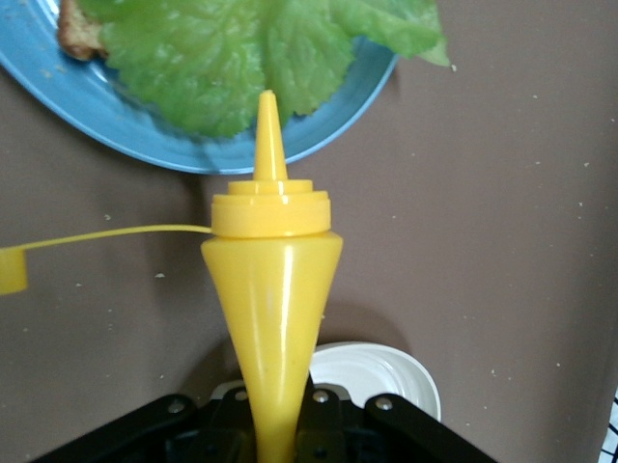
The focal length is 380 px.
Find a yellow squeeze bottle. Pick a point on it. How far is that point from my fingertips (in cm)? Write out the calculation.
Where the fingertips would meet: pixel (286, 369), depth ~ 16.4 cm
Yellow squeeze bottle: pixel (271, 256), depth ~ 10.7 cm
Forward = object depth - fingertip depth = 10.7 - 16.4 = -5.7 cm
Right of the fingertips ~ 0.0 cm
Down from the fingertips ~ -5.3 cm
Distance = sqrt(forward**2 + right**2 + down**2) = sqrt((-5.7)**2 + 0.0**2 + (-5.3)**2) = 7.8 cm
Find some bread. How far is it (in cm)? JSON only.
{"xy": [78, 31], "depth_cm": 15.0}
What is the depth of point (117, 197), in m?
0.190
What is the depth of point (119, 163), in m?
0.187
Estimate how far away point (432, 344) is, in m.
0.309
